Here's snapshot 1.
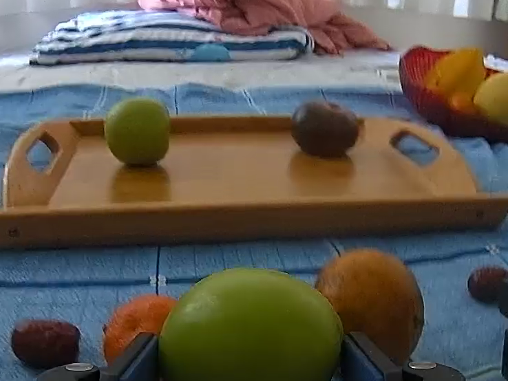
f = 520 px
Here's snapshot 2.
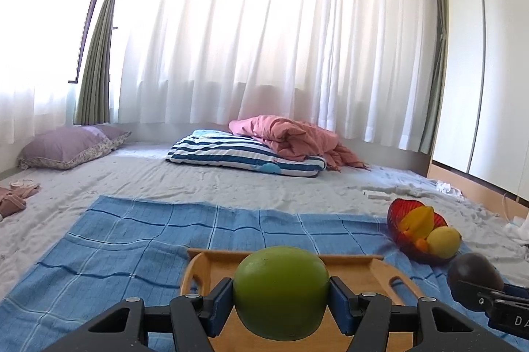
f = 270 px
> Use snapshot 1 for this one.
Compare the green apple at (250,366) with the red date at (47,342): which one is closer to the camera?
The green apple is nearer the lens.
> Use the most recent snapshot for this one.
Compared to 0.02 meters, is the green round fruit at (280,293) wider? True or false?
true
